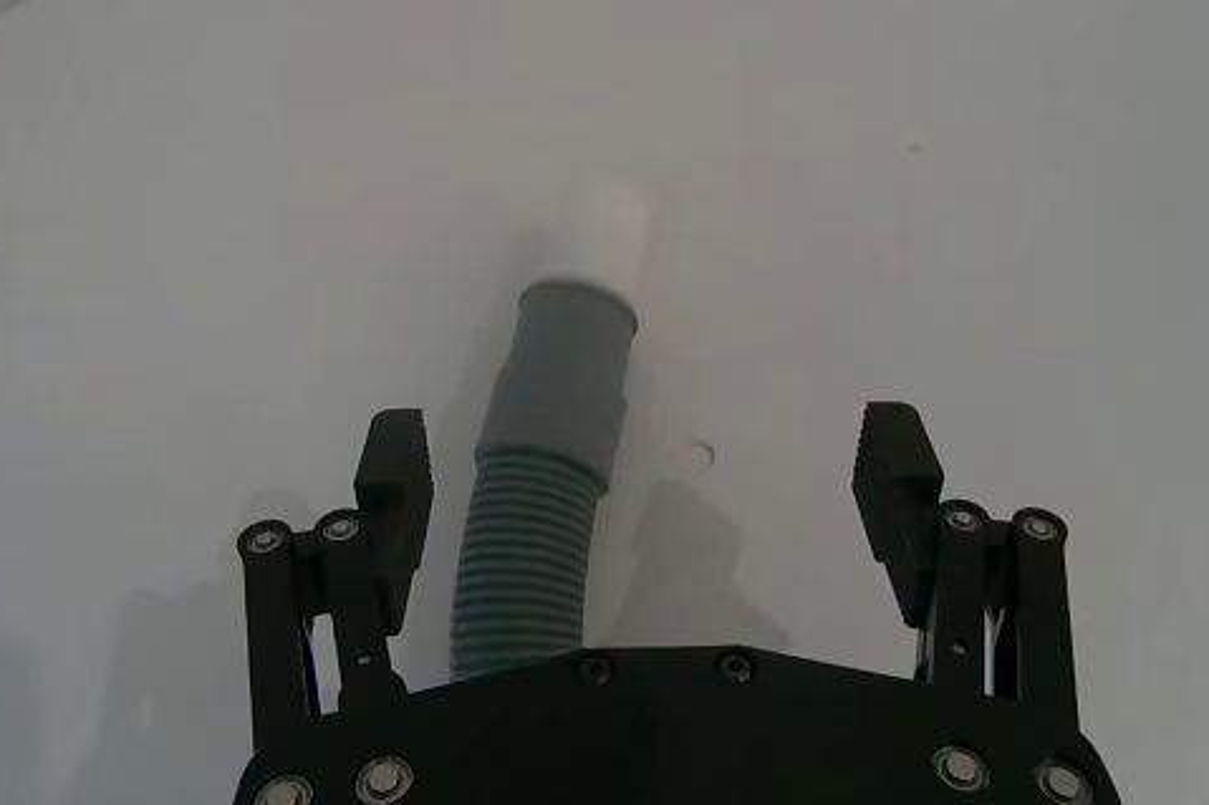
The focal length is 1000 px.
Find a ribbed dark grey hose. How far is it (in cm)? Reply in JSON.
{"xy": [521, 564], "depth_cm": 16.6}
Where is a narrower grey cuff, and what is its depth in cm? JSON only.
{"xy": [559, 372], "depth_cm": 18.4}
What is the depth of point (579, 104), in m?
0.24
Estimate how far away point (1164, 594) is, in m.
0.18
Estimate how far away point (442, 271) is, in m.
0.22
